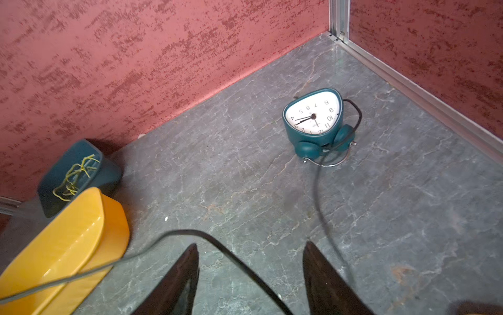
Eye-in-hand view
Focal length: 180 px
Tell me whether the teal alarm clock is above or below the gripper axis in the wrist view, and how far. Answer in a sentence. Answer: To bring the jaws onto the teal alarm clock vertically in the wrist view, the gripper should travel 0.018 metres up.
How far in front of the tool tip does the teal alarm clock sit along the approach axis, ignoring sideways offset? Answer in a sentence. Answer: The along-axis distance from the fingertips to the teal alarm clock works out to 0.193 metres.
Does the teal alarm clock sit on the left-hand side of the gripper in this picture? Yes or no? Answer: no
